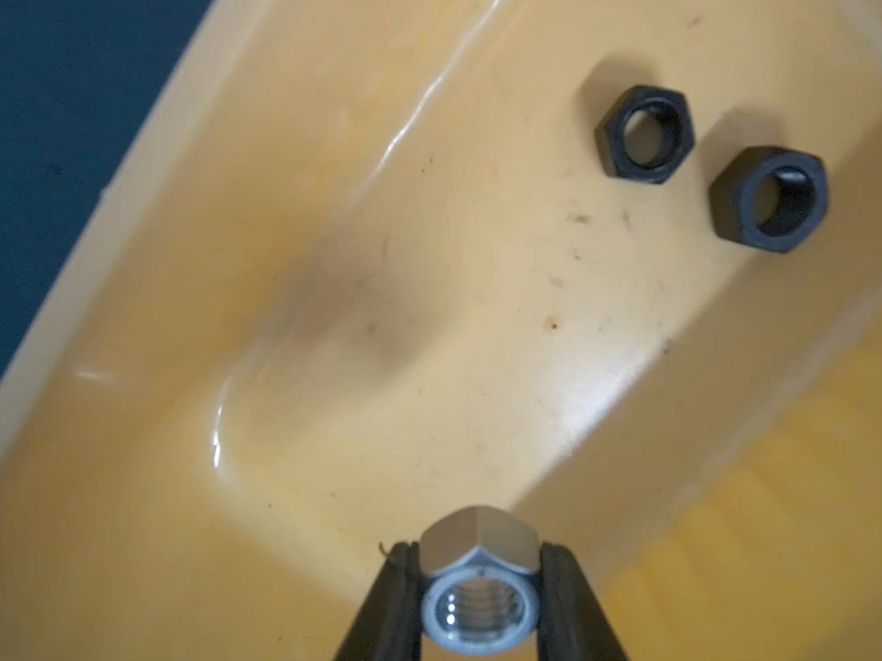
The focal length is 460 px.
How wide must the gripper open to fit around the silver nut at (x=478, y=549)?
About 18mm, judging by the image.

Determine the length of the silver nut at (x=478, y=549).
Somewhere around 26mm.

i need the depth for the silver nut at (x=478, y=549)
The depth is 79mm.

